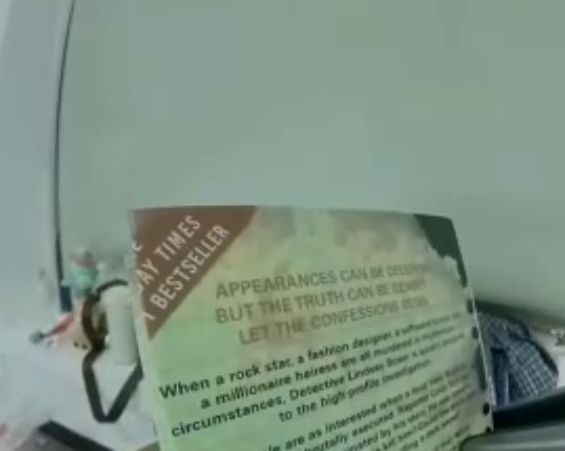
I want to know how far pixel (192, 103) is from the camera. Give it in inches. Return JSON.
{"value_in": 32.0}

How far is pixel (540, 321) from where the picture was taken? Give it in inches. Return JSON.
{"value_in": 23.7}

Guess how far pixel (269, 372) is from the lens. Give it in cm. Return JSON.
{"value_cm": 8.7}

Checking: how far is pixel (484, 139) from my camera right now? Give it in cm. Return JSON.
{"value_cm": 60.6}

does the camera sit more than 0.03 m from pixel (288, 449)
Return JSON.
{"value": true}

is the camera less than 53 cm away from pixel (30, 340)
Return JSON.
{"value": false}

